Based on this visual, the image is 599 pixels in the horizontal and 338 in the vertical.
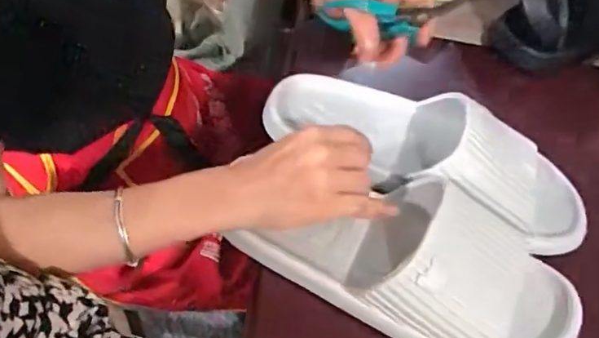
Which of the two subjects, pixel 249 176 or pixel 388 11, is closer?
pixel 249 176

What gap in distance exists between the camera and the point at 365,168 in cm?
42.8

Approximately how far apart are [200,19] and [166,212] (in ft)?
3.91

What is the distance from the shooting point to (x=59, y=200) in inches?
14.72

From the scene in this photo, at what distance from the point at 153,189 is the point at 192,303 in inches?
14.22

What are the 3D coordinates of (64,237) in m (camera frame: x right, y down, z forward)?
(-0.162, 0.047, 0.366)

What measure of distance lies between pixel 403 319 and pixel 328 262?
0.226 ft

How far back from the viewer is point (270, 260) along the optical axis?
42.9cm

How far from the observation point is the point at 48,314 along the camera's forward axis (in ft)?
0.99

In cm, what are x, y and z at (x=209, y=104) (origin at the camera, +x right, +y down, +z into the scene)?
(-13.2, -9.3, 79.6)

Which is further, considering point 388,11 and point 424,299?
point 388,11

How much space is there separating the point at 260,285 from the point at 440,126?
300 mm

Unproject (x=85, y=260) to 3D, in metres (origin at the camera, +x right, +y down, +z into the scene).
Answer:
(-0.149, 0.064, 0.370)

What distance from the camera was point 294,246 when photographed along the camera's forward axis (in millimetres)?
433

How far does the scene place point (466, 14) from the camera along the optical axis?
2.257ft

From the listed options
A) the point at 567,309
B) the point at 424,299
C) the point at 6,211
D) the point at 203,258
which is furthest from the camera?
the point at 203,258

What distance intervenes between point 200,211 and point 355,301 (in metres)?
0.13

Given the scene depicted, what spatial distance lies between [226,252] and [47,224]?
335 mm

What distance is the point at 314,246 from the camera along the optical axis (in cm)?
43.5

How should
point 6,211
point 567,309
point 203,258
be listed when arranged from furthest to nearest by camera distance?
point 203,258
point 567,309
point 6,211

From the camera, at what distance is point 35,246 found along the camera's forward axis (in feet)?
1.18

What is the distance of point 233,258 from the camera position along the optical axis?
68.4 cm

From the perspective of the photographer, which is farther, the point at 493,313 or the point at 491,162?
the point at 491,162
